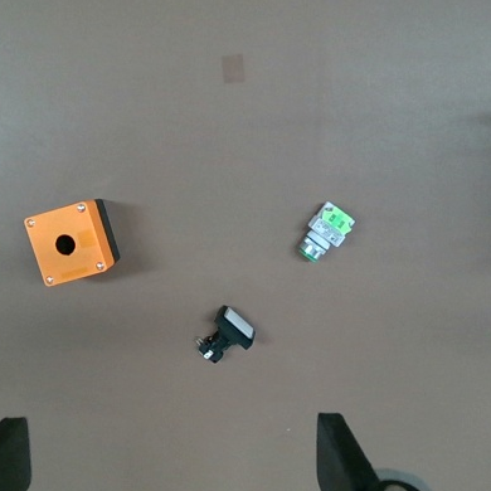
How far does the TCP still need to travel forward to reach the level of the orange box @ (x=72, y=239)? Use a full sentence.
To be level with the orange box @ (x=72, y=239), the gripper must still advance 36.3 centimeters.
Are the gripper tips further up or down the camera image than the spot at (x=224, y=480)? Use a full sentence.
In the camera image, the gripper tips appear further up.
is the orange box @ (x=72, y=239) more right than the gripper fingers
No.
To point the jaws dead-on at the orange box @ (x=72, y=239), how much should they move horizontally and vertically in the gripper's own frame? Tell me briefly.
It's 13.4 centimeters to the left and 3.3 centimeters up.
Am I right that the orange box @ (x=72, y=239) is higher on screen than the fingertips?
Yes.
